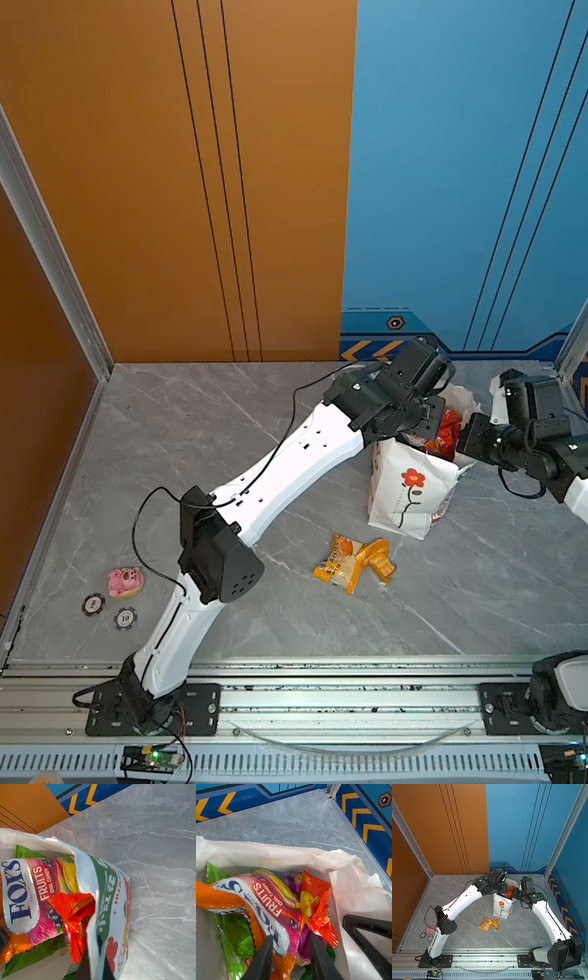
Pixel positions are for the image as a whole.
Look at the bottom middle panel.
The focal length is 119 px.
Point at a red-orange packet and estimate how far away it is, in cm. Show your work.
Pixel: (317, 902)
Endpoints: (301, 911), (328, 907)
Apparent size = √((328 - 301)² + (911 - 907)²) = 27 px
Physical size ≈ 3.6 cm
Distance from the camera = focal length × physical size / apparent size = 119 × 3.6 / 27 = 15.9 cm
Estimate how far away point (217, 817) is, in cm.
40.5
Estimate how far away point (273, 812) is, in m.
0.451
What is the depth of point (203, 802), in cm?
36.6
